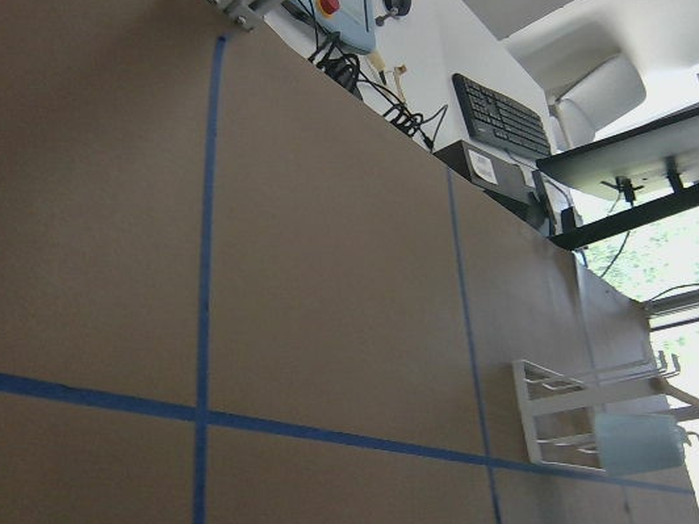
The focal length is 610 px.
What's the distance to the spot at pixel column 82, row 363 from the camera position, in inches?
Its depth is about 15 inches.
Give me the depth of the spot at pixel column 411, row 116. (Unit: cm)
Estimated at 90 centimetres.
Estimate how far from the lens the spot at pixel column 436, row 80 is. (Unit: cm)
The depth is 119 centimetres.
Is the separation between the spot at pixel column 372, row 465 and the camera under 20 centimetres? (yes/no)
no
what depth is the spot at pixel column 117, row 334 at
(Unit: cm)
It's about 40 centimetres away.
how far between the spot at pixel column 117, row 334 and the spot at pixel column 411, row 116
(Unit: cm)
That's roughly 61 centimetres.
